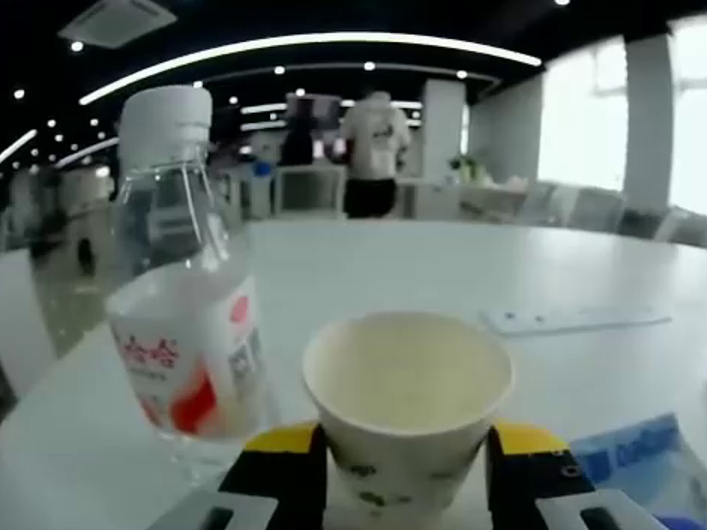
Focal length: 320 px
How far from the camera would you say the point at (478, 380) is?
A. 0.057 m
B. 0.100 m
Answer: B
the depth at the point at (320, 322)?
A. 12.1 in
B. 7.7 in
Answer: A
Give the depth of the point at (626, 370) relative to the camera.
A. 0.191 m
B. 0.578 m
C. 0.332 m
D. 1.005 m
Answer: A
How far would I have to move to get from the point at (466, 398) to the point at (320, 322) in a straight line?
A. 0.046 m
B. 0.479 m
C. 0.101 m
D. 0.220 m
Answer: D
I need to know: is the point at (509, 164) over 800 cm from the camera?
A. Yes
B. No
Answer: B
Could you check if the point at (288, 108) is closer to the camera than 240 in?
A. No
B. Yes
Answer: B
